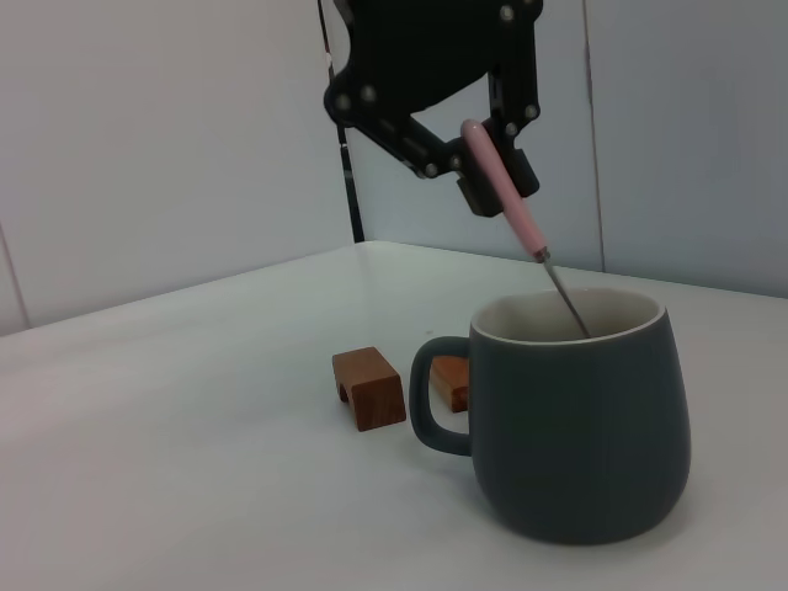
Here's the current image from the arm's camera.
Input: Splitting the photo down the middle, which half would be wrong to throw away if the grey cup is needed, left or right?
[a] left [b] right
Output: b
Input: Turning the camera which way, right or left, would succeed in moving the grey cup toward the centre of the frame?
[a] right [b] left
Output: a
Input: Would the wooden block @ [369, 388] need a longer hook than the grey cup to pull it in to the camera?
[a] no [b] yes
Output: b
